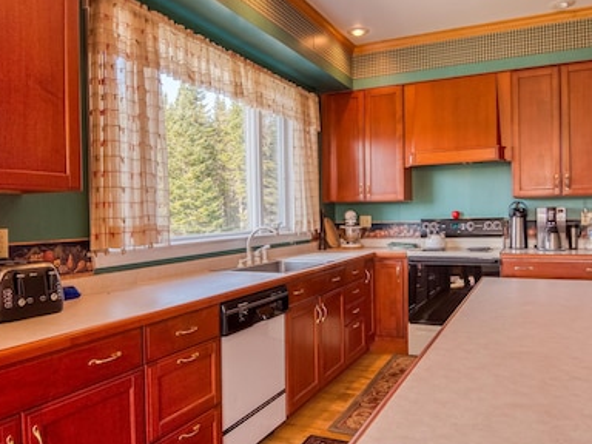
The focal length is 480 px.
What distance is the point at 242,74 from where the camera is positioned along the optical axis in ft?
10.5

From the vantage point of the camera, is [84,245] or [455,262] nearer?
[84,245]

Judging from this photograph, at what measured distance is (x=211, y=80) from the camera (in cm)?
289

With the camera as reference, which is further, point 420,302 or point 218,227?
point 420,302

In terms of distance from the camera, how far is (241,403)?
7.47ft

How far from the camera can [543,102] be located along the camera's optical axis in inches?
145

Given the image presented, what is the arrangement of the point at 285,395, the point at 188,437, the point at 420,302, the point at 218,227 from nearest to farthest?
the point at 188,437 < the point at 285,395 < the point at 218,227 < the point at 420,302

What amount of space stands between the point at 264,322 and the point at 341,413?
2.94ft

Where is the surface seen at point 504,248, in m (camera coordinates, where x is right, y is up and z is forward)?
(1.73, -0.22, 3.92)

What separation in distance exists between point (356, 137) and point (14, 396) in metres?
3.50

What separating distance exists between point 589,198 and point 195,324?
3.37m

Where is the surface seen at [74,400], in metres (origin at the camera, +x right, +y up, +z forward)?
(-0.65, -0.53, 1.50)

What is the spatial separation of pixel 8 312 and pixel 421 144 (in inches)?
131

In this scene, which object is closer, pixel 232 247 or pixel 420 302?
pixel 232 247

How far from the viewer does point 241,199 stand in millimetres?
3465

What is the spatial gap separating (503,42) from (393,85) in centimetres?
95

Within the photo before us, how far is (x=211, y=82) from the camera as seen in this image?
2.89 metres

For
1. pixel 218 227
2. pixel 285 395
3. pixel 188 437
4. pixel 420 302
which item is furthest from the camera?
pixel 420 302

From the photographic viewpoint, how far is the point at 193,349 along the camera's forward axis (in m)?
1.97

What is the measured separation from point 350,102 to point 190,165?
1973mm

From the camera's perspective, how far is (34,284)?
1.67 m

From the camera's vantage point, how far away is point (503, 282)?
206 centimetres

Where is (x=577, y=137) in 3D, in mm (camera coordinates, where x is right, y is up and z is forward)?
(2173, 649, 3590)
